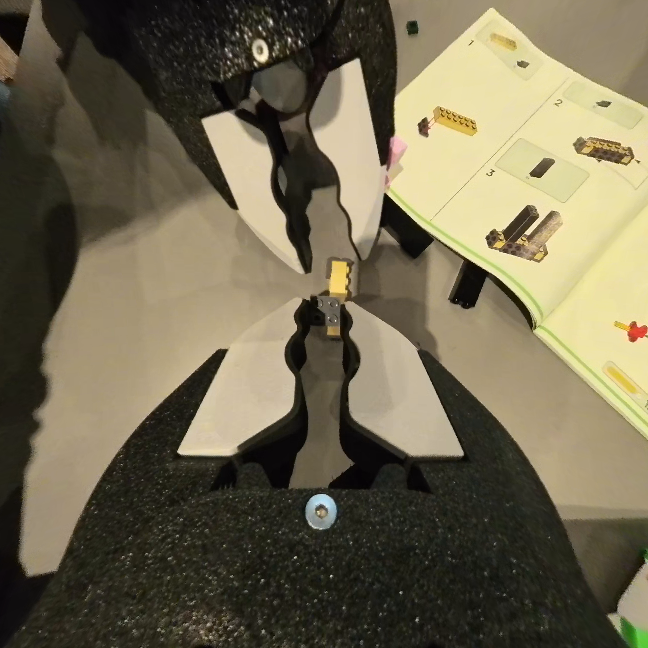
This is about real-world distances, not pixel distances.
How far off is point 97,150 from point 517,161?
11.98 inches

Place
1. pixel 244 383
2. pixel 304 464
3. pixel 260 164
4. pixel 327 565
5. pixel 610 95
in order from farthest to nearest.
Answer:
pixel 610 95 > pixel 304 464 > pixel 260 164 > pixel 244 383 > pixel 327 565

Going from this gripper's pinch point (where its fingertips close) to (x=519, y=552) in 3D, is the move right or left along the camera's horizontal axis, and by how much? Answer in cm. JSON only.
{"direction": "right", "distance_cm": 3.4}

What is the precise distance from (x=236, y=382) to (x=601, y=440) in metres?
0.247

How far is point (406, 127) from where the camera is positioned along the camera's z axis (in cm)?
20.5

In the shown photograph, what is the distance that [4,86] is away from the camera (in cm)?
22.9

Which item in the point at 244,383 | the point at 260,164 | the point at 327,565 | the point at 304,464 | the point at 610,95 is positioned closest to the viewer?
the point at 327,565

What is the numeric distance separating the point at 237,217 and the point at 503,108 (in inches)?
8.61

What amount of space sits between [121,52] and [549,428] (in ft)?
1.350

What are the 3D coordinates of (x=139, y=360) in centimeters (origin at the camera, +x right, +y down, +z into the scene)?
(-12.3, 2.4, 18.1)

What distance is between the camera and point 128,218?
0.191m

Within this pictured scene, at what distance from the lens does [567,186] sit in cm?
19.0

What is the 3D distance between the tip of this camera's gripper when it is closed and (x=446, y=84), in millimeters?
209

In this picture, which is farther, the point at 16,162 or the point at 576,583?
the point at 16,162

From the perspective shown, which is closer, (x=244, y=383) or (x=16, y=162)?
(x=244, y=383)

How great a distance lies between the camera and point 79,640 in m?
0.036

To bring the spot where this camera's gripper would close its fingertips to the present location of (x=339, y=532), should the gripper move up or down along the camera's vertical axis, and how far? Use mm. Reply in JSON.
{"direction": "down", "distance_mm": 46}

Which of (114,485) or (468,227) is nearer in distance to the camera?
(114,485)

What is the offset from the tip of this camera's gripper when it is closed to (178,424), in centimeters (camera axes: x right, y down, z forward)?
(-3.7, 3.5, -7.5)

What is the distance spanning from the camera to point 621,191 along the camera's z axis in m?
0.188

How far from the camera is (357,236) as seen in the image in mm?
155

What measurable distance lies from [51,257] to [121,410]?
116mm

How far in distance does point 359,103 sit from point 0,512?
30.6 centimetres

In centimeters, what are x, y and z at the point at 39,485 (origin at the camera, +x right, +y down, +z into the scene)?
(-17.8, 10.2, 17.1)

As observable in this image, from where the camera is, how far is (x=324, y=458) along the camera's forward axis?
0.179 m

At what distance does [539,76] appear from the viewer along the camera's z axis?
0.694 feet

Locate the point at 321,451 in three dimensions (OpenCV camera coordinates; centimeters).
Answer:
(-0.2, 8.4, 17.9)
